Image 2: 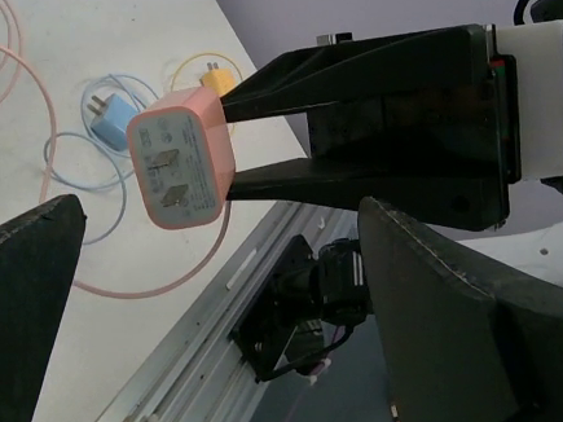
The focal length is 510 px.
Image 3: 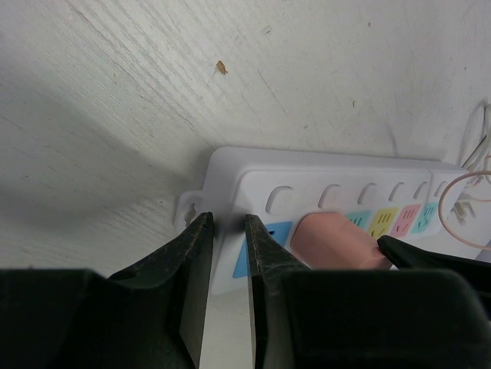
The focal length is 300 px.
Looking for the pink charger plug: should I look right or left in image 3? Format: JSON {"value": "right"}
